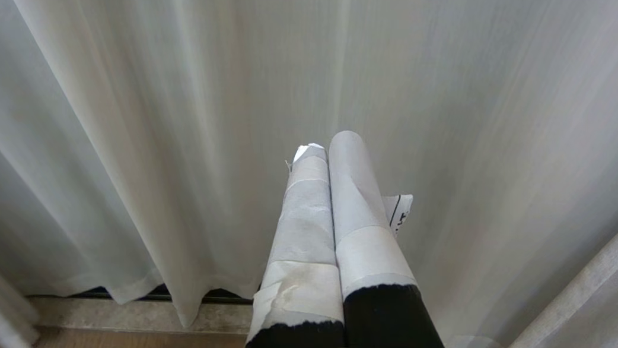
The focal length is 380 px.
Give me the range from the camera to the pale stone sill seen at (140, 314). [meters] about 0.967 m
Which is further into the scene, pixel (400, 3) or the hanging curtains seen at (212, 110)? the hanging curtains seen at (212, 110)
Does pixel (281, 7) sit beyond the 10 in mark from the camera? yes
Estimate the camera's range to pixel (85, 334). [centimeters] about 96.8 cm
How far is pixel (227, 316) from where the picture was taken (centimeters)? about 97.2 cm
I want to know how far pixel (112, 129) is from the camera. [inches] about 22.9 in
